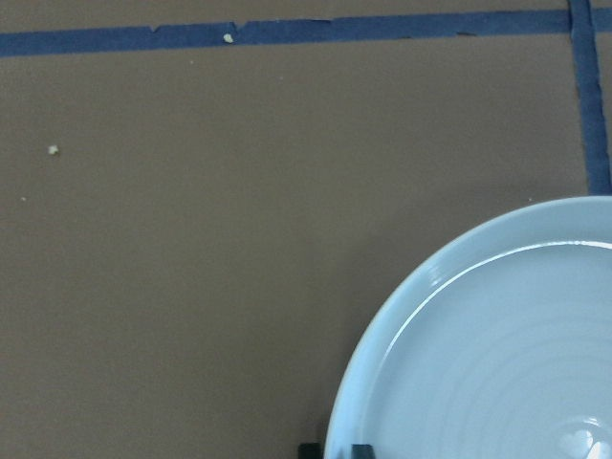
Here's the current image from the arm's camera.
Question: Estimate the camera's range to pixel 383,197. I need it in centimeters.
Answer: Approximately 16.8 centimeters.

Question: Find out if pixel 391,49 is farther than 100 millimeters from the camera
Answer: yep

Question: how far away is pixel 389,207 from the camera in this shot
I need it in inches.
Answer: I'd estimate 6.6 inches.

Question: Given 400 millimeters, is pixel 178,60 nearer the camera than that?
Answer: yep

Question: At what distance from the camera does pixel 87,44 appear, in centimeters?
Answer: Roughly 17.1 centimeters.

